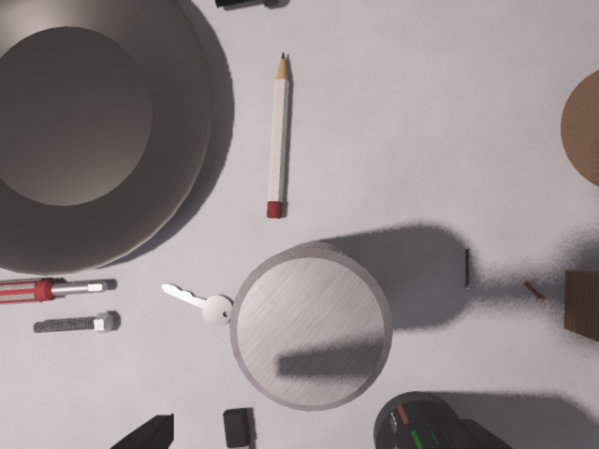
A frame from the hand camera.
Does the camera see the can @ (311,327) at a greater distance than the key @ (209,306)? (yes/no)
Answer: no
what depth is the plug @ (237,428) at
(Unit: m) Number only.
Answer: 0.272
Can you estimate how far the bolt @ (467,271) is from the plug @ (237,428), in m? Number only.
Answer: 0.187
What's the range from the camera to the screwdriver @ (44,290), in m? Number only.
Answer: 0.277
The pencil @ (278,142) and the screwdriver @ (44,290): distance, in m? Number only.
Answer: 0.189
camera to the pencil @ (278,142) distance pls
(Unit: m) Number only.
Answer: 0.275
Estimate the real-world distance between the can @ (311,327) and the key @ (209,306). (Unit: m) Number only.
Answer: 0.141
